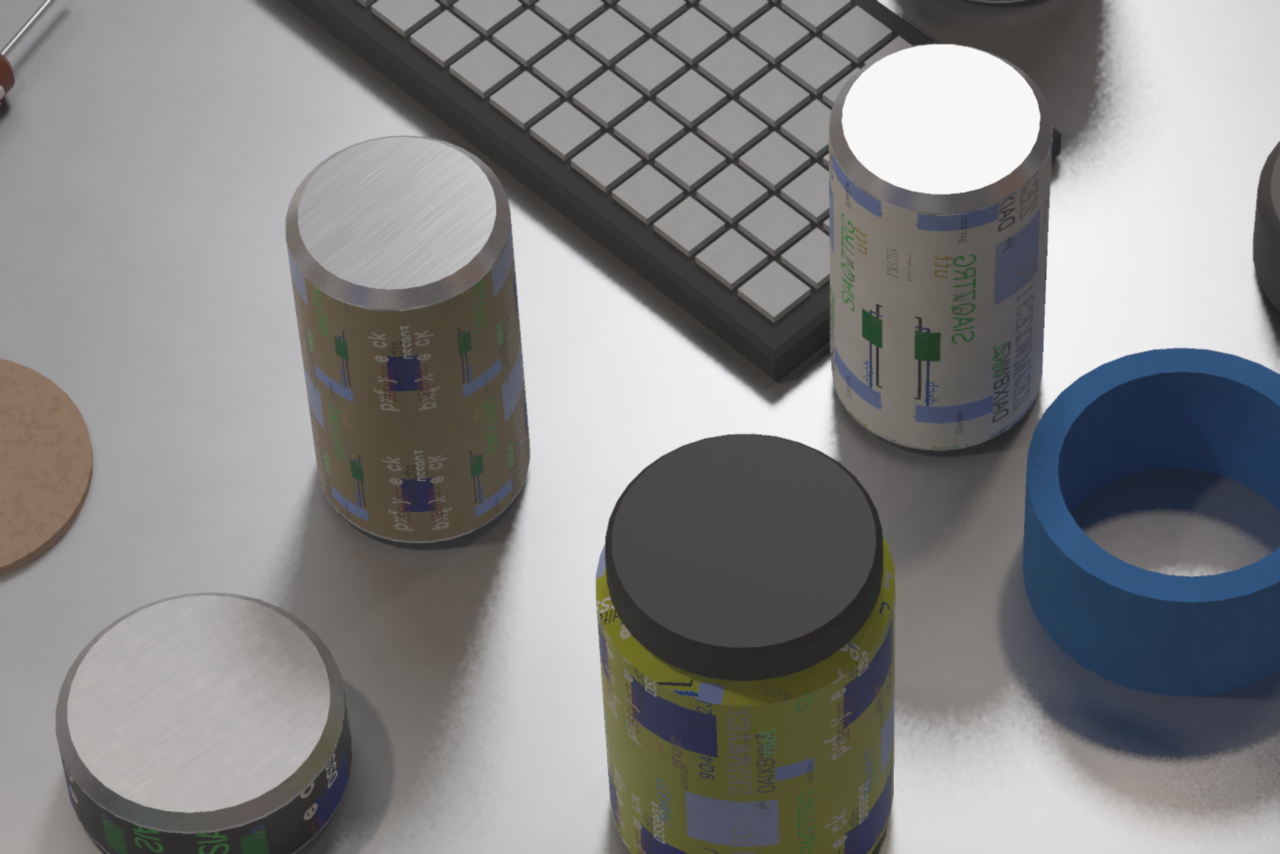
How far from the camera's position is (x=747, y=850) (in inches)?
59.21

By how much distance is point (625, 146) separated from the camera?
1696 mm

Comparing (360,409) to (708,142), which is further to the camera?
(708,142)

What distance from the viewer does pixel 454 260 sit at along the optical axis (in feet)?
5.018

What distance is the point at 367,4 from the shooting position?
1.737 meters

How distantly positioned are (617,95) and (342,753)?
0.883 feet

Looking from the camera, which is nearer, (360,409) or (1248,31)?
(360,409)

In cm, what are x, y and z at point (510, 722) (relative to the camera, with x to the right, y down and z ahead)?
(-3.9, 8.8, 157.8)

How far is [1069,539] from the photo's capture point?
5.094 ft

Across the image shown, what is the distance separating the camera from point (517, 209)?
170.0cm

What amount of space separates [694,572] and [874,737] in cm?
8.3

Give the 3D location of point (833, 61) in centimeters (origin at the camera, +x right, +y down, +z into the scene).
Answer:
(6.3, -11.8, 171.1)

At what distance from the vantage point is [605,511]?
162.5cm

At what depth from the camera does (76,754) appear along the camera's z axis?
1534 millimetres

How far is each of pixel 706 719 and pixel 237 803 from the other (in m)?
0.153

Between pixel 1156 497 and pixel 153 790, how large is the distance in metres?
0.324

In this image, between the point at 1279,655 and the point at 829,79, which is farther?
the point at 829,79
